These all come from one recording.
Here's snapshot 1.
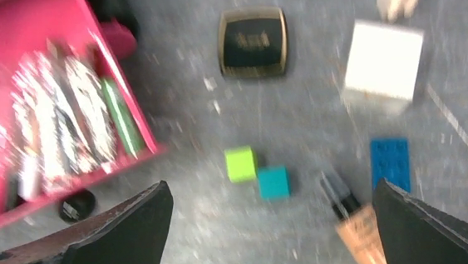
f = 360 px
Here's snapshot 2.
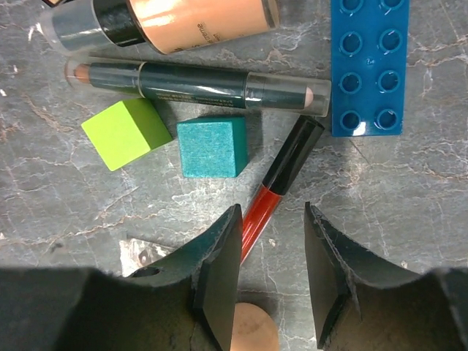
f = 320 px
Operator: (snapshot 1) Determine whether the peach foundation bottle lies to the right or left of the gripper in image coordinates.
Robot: right
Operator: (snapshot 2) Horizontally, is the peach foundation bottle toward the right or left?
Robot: left
